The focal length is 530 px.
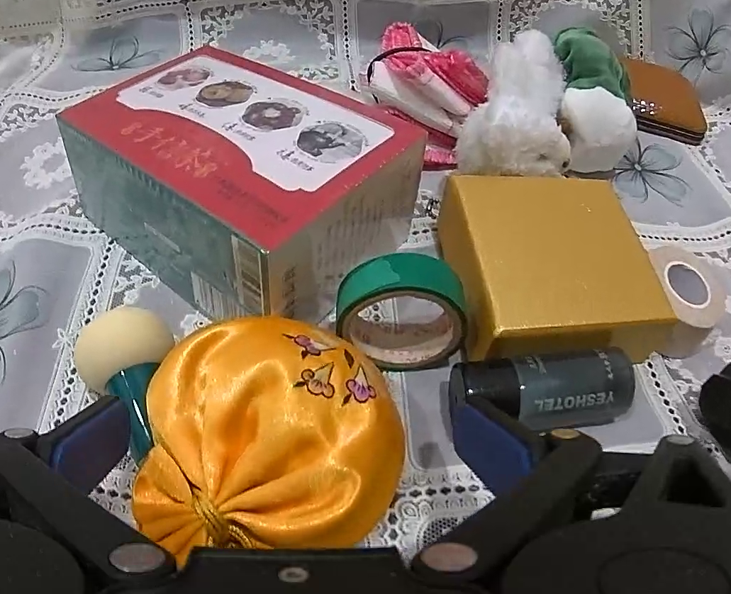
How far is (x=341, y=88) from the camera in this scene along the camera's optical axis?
340 mm

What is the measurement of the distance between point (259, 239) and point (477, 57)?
0.310 meters

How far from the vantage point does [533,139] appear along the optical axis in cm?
22.8

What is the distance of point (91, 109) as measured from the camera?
0.670 feet

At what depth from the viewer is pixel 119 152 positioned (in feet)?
0.605

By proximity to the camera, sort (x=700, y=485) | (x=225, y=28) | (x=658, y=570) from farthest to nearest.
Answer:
(x=225, y=28) → (x=700, y=485) → (x=658, y=570)

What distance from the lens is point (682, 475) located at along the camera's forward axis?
0.270 ft

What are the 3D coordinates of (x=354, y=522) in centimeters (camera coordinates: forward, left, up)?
(14.2, 0.2, -6.4)

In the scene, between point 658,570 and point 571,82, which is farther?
point 571,82

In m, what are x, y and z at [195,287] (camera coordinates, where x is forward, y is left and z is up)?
(0.204, 0.068, 0.004)

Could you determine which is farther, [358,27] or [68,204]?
[358,27]

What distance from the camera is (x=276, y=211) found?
169 millimetres

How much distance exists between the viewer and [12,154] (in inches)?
10.64

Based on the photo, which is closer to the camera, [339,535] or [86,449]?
[86,449]

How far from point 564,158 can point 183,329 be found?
193mm

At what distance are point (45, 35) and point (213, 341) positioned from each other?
395 millimetres

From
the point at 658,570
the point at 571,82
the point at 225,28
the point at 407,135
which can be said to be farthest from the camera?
the point at 225,28

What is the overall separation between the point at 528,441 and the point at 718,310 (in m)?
0.167

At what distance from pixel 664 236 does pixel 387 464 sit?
0.732 ft

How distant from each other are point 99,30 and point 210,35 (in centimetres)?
9.9

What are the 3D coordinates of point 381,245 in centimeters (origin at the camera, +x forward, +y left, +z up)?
(23.1, -0.7, 2.2)

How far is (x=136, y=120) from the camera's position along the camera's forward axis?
0.652 feet

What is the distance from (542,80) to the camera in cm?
25.4
